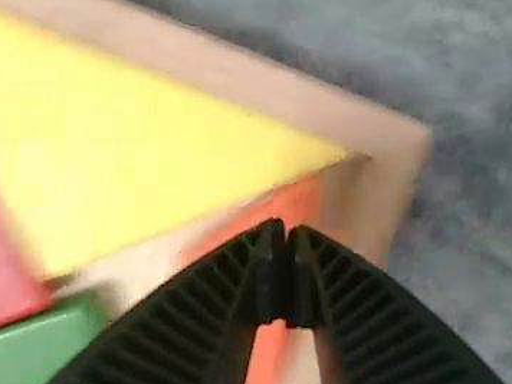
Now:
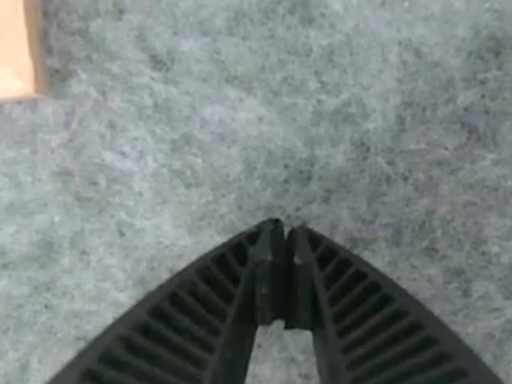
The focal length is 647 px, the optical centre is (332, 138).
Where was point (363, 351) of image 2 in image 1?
on the gripper
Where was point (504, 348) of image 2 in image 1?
out of view
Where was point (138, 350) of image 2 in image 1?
on the gripper
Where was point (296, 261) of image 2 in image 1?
on the gripper
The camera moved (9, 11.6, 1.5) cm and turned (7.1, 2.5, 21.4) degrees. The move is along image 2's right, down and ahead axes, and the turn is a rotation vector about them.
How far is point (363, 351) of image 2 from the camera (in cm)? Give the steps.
Same point in image 1: it moves with the camera, so can't triangulate
Estimated depth ≈ 9.4 cm
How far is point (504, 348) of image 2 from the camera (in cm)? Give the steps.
Same point in image 1: out of view, so can't triangulate
Estimated depth ≈ 14.2 cm
